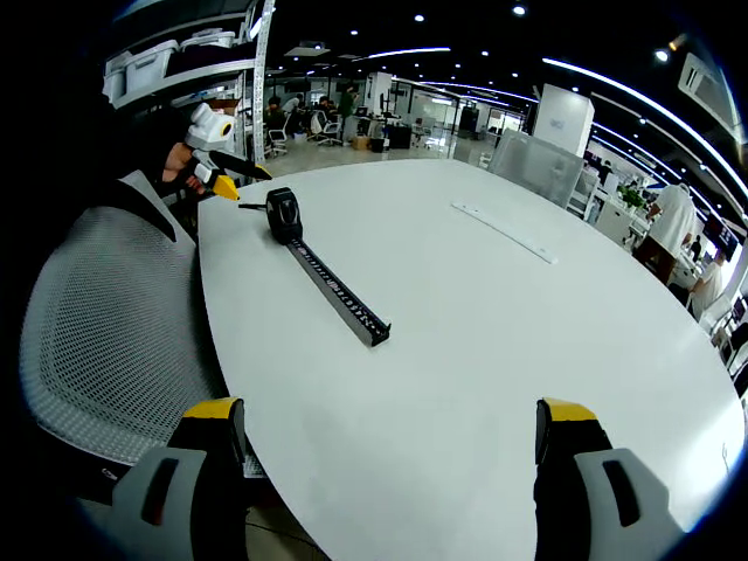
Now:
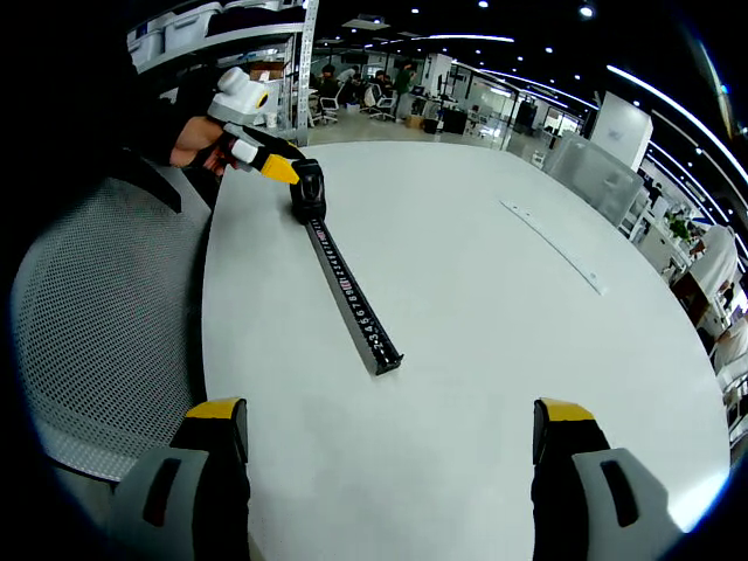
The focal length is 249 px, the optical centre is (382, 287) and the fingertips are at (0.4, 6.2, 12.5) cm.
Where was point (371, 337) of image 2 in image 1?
[362, 317]
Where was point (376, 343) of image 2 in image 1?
[367, 321]
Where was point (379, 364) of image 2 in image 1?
[373, 336]
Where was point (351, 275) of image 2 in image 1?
[334, 276]
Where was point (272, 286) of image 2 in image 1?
[269, 295]
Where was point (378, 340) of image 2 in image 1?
[368, 319]
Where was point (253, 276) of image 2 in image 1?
[249, 289]
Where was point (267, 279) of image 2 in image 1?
[263, 290]
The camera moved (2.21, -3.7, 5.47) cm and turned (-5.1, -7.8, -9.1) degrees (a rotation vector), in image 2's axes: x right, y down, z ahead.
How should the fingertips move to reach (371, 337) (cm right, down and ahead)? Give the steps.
In image 1: (362, 317)
Lens distortion: small
With the camera's turn undone = (362, 317) rotated by (5.1, 7.8, 9.1) degrees = (393, 294)
Parallax in y = 294 - 337 = -43 px
Pixels from centre = 294 - 287 = 7 px
Depth = (focal length × move down - pixels from centre × move ahead) / parallax = (249 × (-3.7) - 7 × 5.47) / (-43) = (-921.3 - 38.29) / (-43) = -959.59 / (-43) = 22.3 cm
Right of the camera = (x - centre x) × depth / focal length = (371 - 382) × 22.3 / 249 = -1.0 cm
Down from the camera = (y - centre y) × depth / focal length = (337 - 287) × 22.3 / 249 = 4.5 cm
Offset = (right, down, depth) - fingertips = (-1.0, 4.5, 22.3) - (0.4, 6.2, 12.5) = (-1.4, -1.7, 9.8) cm
Is that point where the fingertips would close? no
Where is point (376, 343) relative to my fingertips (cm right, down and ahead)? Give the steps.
In image 1: (367, 321)
Lens distortion: small
With the camera's turn undone = (367, 321) rotated by (5.1, 7.8, 9.1) degrees = (397, 299)
Parallax in y = 299 - 343 = -44 px
Pixels from centre = 299 - 287 = 12 px
Depth = (focal length × move down - pixels from centre × move ahead) / parallax = (249 × (-3.7) - 12 × 5.47) / (-44) = (-921.3 - 65.64) / (-44) = -986.94 / (-44) = 22.4 cm
Right of the camera = (x - centre x) × depth / focal length = (376 - 382) × 22.4 / 249 = -0.5 cm
Down from the camera = (y - centre y) × depth / focal length = (343 - 287) × 22.4 / 249 = 5.0 cm
Offset = (right, down, depth) - fingertips = (-0.5, 5.0, 22.4) - (0.4, 6.2, 12.5) = (-0.9, -1.2, 9.9) cm
Is that point where the fingertips would close? no
